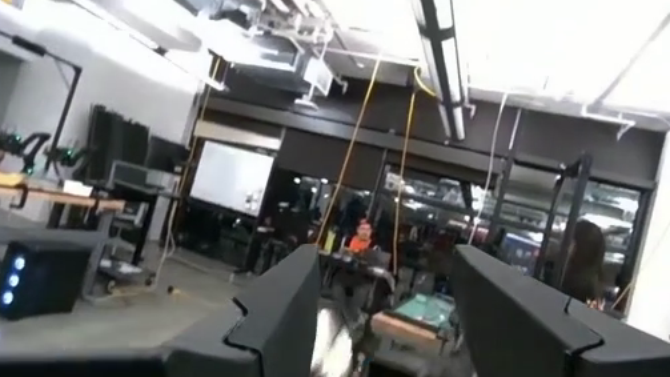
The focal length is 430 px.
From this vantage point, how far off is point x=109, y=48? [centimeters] 469
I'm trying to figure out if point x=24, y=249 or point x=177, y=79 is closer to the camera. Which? point x=24, y=249
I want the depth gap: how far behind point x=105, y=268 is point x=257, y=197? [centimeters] 161
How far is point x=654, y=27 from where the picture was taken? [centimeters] 308
